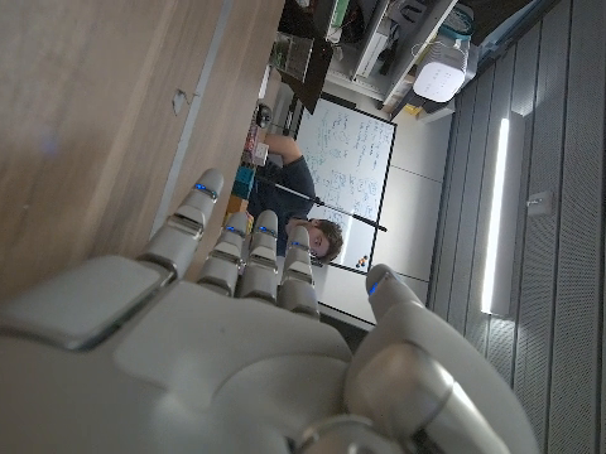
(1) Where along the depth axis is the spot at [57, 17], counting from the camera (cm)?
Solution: That's 10.0 centimeters.
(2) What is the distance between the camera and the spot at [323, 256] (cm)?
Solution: It's roughly 149.7 centimeters from the lens.
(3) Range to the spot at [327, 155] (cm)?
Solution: Around 216.9 centimeters.
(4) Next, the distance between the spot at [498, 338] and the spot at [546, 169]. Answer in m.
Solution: I get 0.963 meters.
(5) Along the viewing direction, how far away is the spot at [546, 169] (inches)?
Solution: Roughly 62.4 inches.
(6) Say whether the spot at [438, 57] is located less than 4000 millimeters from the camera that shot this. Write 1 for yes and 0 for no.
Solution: 1
